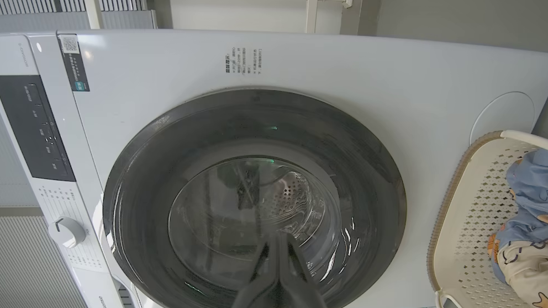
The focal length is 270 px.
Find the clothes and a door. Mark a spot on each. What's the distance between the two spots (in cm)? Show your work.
Clothes: at (546, 186), depth ≈ 30.6 cm
Door: at (137, 218), depth ≈ 40.5 cm
Difference across the image ≈ 52.0 cm
Depth difference = 40.5 - 30.6 = 9.9 cm
Total distance = √(difference across the image² + depth difference²) = √(52.0² + 9.9²) = 52.9 cm
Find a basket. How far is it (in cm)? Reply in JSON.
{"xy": [461, 218], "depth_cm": 45.2}
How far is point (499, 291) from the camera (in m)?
0.428
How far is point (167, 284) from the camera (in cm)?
48.5
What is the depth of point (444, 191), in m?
0.447
